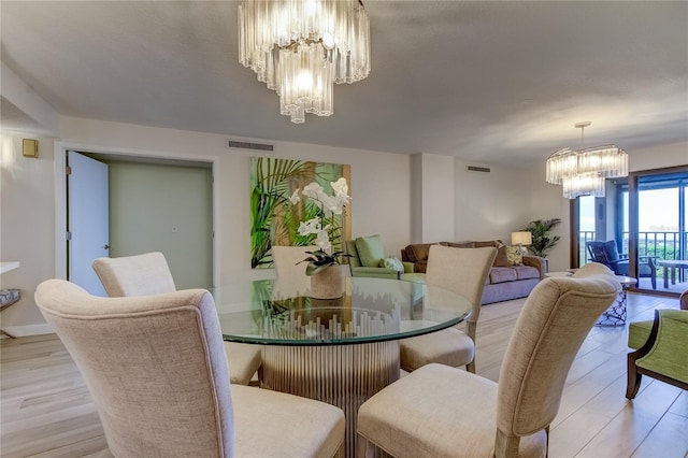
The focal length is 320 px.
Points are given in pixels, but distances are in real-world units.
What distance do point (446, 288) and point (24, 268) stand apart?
4.26 metres

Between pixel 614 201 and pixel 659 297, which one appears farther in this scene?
pixel 614 201

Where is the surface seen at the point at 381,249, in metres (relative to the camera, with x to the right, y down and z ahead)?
(0.56, 0.32, 4.79)

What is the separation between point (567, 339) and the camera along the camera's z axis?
0.86 meters

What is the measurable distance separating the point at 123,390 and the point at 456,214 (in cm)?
612

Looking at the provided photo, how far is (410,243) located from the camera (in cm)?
583

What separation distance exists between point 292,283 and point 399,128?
2598 mm

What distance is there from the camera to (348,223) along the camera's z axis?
200 inches

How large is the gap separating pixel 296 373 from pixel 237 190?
3.40m

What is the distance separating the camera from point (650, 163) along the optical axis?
535 cm

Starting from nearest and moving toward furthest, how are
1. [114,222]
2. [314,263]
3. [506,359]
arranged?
[506,359], [314,263], [114,222]

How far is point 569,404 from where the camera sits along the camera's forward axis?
207 cm

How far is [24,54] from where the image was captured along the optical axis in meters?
2.23

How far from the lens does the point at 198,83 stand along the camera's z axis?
2717mm

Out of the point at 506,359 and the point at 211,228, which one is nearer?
the point at 506,359

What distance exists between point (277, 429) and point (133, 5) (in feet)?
7.34

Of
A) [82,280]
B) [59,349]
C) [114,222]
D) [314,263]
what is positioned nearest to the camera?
[314,263]

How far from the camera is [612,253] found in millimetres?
5672

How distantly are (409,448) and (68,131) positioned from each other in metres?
4.47

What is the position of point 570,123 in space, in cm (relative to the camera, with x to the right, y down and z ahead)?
(272, -127, 382)

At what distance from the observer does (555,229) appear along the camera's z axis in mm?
6773

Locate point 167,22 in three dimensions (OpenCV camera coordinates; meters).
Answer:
(-1.06, -1.24, 1.90)

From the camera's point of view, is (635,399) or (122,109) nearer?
(635,399)
